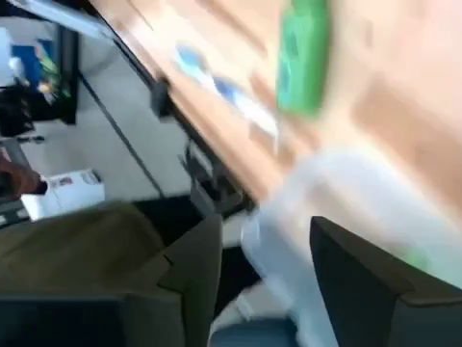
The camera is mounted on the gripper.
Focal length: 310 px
You point straight at the green bottle at (x=304, y=47) after moving 4.1 centimetres right and 6.3 centimetres up.
The along-axis distance from the fingertips to the green bottle at (x=304, y=47) works out to 16.3 centimetres.
